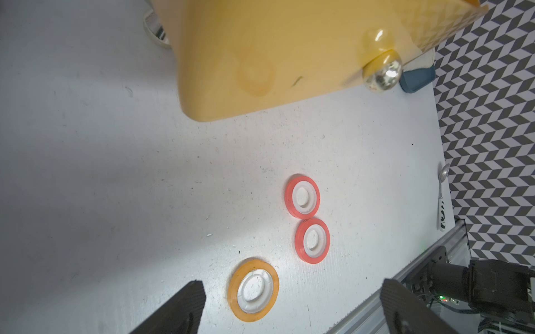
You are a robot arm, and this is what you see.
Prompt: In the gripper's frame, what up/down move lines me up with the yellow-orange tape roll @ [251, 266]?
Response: Down: 8.4 cm.

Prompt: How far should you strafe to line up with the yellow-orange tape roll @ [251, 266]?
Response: Left: 2.8 cm.

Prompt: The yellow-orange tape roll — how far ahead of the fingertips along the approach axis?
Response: 7.5 cm.

